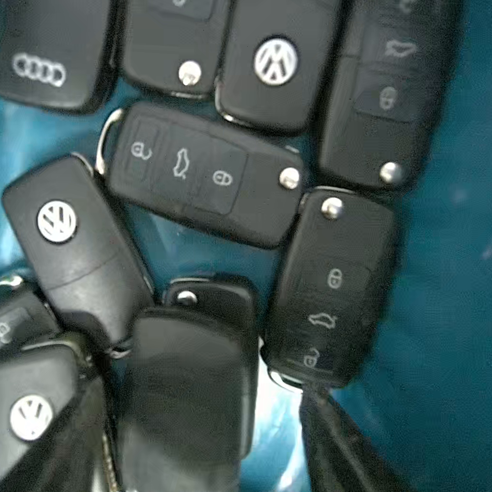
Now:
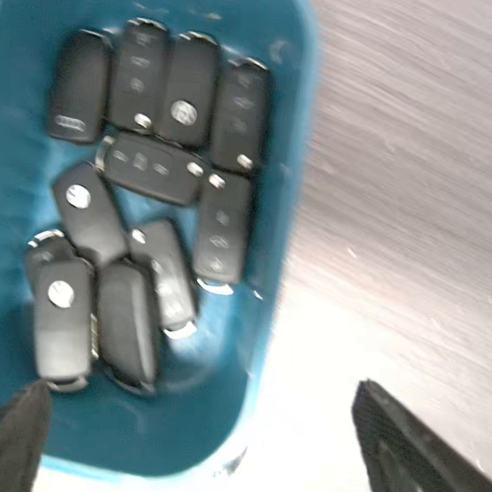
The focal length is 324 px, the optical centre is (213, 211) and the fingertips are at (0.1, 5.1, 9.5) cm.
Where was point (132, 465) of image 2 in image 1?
out of view
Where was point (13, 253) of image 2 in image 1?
out of view
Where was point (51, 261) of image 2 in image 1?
[11, 350]
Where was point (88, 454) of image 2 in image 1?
out of view
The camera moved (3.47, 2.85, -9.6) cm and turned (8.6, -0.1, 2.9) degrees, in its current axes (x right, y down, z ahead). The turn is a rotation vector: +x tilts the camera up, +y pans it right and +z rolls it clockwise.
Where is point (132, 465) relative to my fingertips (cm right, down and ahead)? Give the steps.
Match in image 1: out of view, so can't triangulate
Depth: about 15.3 cm
Right of the camera: about -3.8 cm
Down from the camera: about 11.2 cm
From the fingertips = (right, down, depth) - fingertips = (-3.8, 11.2, 15.3) - (0.1, 5.1, 9.5) = (-3.9, 6.1, 5.8) cm
Would the fingertips close on that exact spot? no
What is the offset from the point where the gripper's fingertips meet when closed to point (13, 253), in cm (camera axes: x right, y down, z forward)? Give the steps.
Match in image 1: out of view, so can't triangulate
Depth: about 18.7 cm
Right of the camera: about -11.5 cm
Down from the camera: about 2.2 cm
From the fingertips = (right, down, depth) - fingertips = (-11.5, 2.2, 18.7) - (0.1, 5.1, 9.5) = (-11.6, -2.9, 9.2) cm
Would the fingertips close on that exact spot? no
